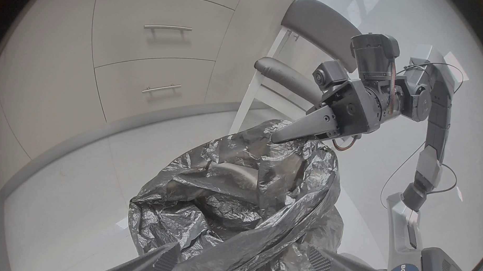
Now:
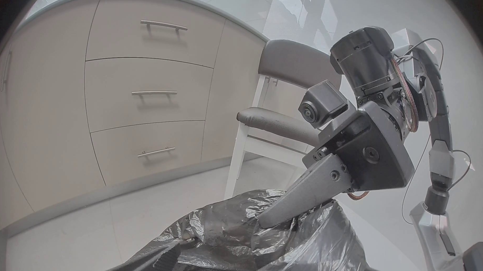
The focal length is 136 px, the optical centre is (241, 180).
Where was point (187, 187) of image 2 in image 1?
[187, 128]
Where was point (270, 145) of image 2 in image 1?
[280, 99]
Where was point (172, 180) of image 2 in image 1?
[172, 119]
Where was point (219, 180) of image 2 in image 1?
[219, 124]
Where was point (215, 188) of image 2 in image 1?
[214, 132]
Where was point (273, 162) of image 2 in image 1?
[275, 116]
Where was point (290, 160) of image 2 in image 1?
[294, 116]
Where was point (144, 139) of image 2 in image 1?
[150, 74]
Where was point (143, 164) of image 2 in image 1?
[146, 100]
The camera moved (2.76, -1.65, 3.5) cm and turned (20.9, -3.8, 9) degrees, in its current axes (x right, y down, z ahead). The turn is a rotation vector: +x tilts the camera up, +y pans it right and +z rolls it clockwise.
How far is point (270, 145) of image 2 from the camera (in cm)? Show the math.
Same point in image 1: (280, 99)
Lens distortion: too large to triangulate
Depth by eye: about 33.2 cm
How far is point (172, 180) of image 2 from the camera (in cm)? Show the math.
Same point in image 1: (172, 119)
Lens distortion: too large to triangulate
Depth by eye: about 68.4 cm
